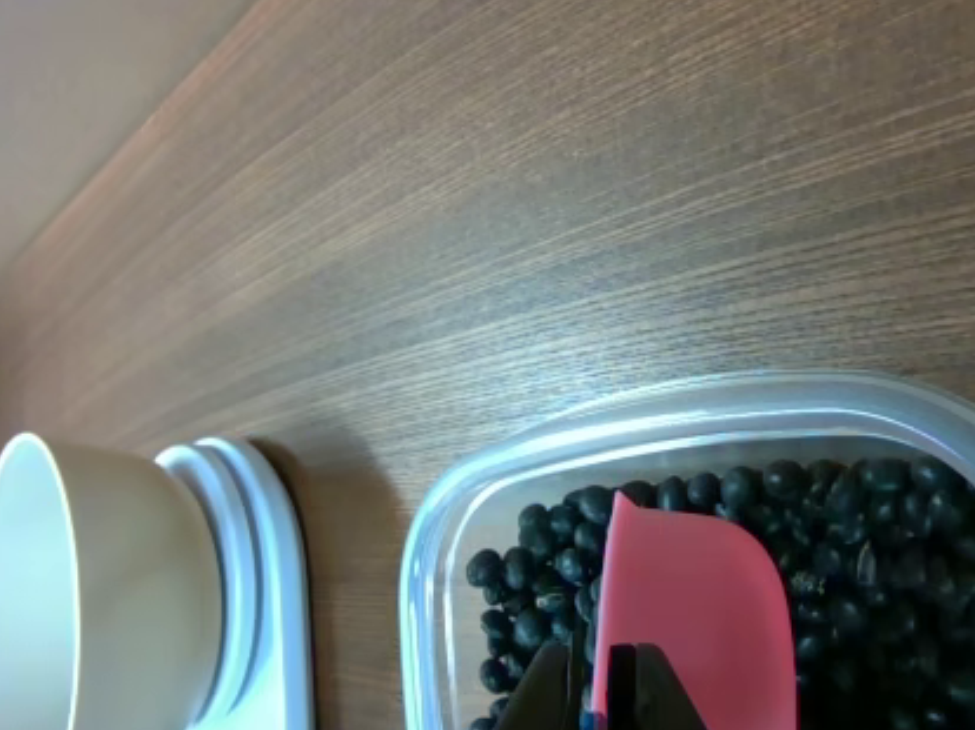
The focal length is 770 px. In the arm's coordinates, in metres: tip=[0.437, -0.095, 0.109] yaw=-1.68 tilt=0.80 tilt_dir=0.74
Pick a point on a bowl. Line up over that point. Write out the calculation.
Bowl: pixel (688, 427)
Going straight down, the gripper lands at: (874, 579)
Gap right in the picture ≈ -0.018 m
Gap up in the picture ≈ 0.033 m
Picture right, in the arm's axes = (cos(yaw), sin(yaw)) = (cos(-1.68), sin(-1.68)) = (-0.109, -0.994)
Picture up, in the arm's axes = (-sin(yaw), cos(yaw)) = (0.994, -0.109)
Move = gap right × picture right + gap up × picture up = -0.018 × (-0.109, -0.994) + 0.033 × (0.994, -0.109) = (0.035, 0.014) m
Target = tip + move = (0.437, -0.095) + (0.035, 0.014) = (0.472, -0.081) m
Length of the move = √(0.035² + 0.014²) = 0.038 m
Already lined up (within 0.02 m)? 0.038 ≥ 0.02, so no
